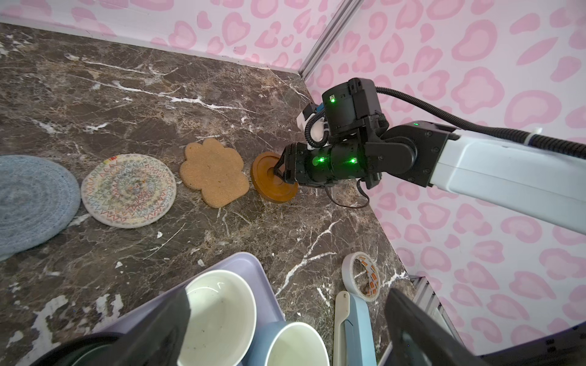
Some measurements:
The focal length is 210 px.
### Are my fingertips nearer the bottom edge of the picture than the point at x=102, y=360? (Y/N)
N.

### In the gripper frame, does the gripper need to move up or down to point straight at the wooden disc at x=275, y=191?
Down.

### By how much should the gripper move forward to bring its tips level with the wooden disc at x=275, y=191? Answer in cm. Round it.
Approximately 30 cm.

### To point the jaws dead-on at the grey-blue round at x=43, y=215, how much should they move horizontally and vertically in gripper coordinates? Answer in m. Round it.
0.27 m left and 0.05 m down.

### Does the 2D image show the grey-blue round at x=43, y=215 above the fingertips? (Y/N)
Y.

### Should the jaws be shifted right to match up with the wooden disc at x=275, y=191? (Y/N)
N.

